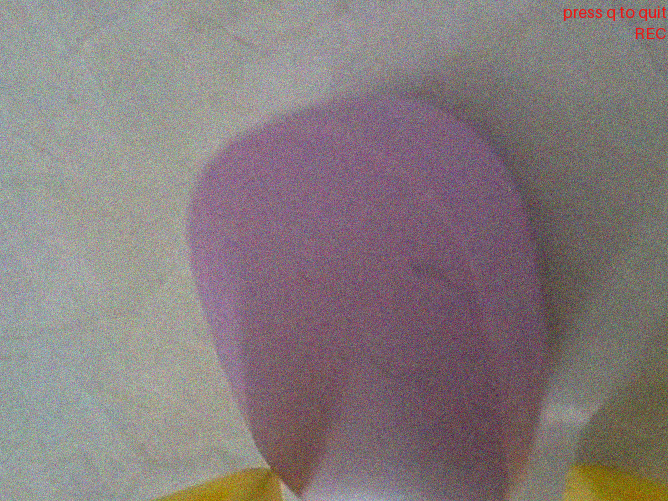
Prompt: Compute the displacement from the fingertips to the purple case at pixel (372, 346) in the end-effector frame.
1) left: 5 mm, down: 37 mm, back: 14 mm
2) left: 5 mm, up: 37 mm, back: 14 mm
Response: 2

